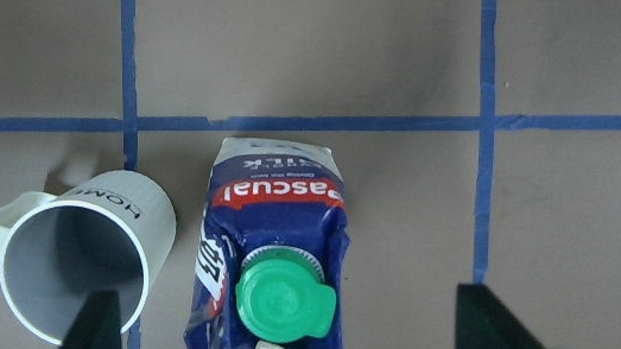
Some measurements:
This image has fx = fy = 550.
From the end effector fingertips to the cup it is 26.0 centimetres.
